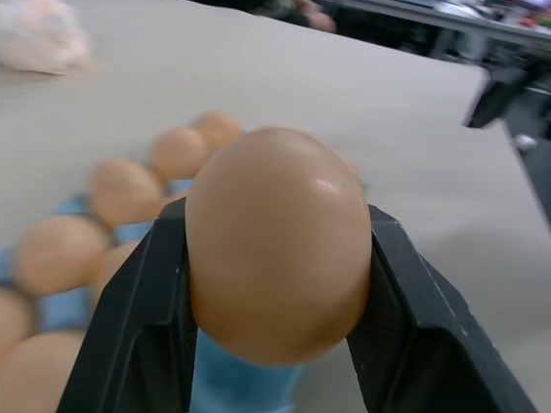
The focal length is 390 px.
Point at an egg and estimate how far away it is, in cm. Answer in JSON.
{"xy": [278, 221], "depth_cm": 6.7}
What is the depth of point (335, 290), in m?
0.067
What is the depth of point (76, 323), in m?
0.155
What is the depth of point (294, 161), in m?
0.072
